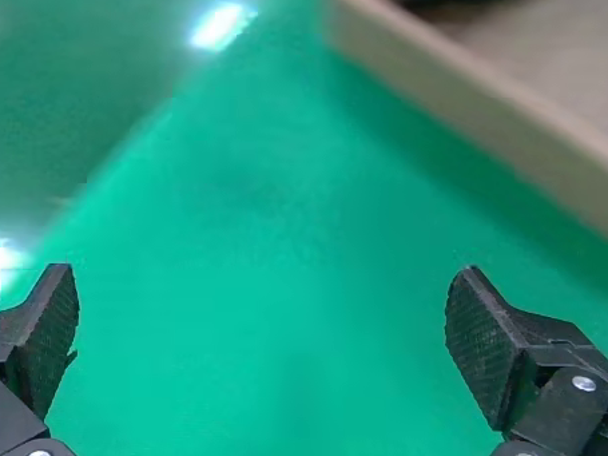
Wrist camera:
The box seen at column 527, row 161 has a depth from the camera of 0.251 m.
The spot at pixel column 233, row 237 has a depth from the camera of 0.269 m.
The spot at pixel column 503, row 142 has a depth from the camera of 0.252 m.
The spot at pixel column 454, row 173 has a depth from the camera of 0.269 m.
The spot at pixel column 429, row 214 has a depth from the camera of 0.266 m.
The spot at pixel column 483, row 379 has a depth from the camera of 0.139 m.
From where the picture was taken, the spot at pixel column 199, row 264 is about 0.267 m away.
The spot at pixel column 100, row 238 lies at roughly 0.271 m from the camera.
